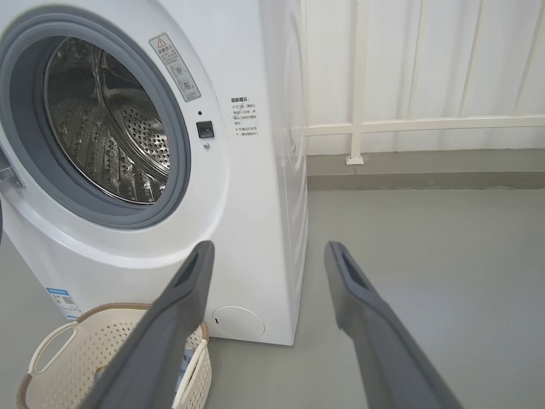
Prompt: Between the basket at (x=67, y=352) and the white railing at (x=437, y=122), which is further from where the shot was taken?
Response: Of the white railing at (x=437, y=122) and the basket at (x=67, y=352), the one sitting further away is the white railing.

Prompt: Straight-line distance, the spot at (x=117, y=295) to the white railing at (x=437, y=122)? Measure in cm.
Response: The straight-line distance between the spot at (x=117, y=295) and the white railing at (x=437, y=122) is 117.3cm.

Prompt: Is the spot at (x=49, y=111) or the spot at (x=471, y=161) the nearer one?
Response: Comparing how far the spot at (x=49, y=111) and the spot at (x=471, y=161) are from the camera, the nearer is the spot at (x=49, y=111).

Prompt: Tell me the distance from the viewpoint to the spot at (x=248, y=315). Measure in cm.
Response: From where the picture was taken, the spot at (x=248, y=315) is about 52.2cm away.

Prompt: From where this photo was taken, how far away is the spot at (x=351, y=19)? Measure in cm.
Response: The depth of the spot at (x=351, y=19) is 95.5cm.

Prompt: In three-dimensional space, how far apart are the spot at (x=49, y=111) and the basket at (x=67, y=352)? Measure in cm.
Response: The real-world distance between the spot at (x=49, y=111) and the basket at (x=67, y=352) is approximately 44.1cm.

